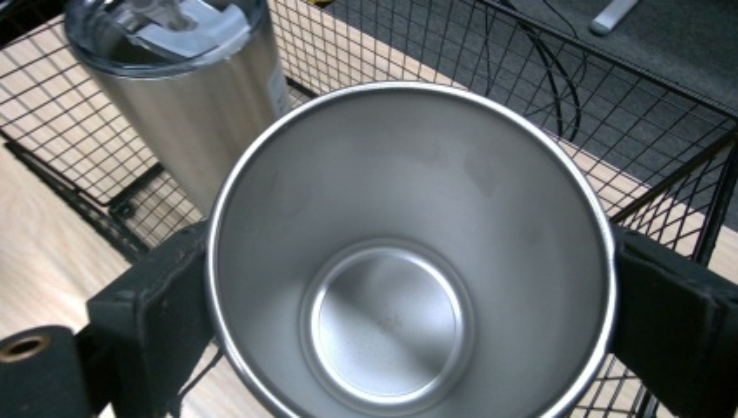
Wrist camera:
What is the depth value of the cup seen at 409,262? It's 13.3 cm away.
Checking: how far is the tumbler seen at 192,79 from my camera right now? Approximately 15.5 cm.
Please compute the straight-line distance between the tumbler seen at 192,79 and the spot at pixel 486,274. ~13.6 cm
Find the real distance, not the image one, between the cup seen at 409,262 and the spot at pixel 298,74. It comes to 31.4 cm.
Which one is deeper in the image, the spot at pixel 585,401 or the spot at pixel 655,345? The spot at pixel 585,401, I'd say.
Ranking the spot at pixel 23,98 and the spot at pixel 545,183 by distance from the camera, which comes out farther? The spot at pixel 23,98 is more distant.
